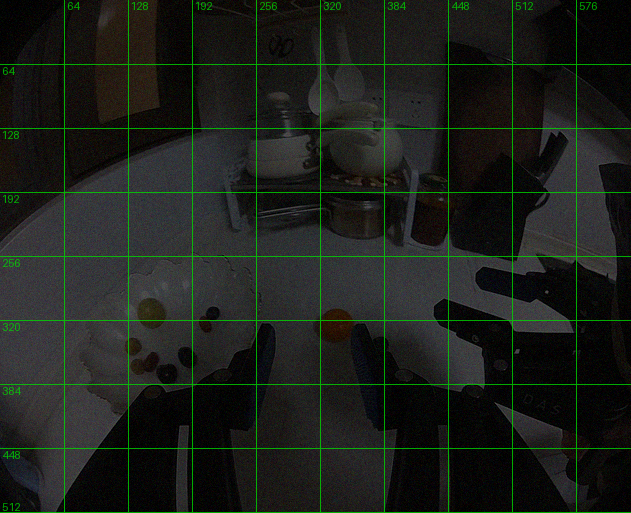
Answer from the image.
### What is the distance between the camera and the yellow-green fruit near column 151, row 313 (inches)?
~12.2 inches

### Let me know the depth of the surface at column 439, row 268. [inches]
~16.8 inches

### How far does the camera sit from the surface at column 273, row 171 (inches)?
~18.0 inches

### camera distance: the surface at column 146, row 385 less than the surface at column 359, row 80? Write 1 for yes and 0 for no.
1

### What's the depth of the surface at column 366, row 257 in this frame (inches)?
~18.4 inches

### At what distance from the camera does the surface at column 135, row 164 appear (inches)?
~12.4 inches

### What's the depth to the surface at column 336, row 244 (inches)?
~20.0 inches

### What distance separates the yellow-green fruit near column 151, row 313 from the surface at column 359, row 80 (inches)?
~22.5 inches

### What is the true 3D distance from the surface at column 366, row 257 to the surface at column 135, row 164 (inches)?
~18.6 inches

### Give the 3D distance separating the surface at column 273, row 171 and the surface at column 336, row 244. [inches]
~7.9 inches

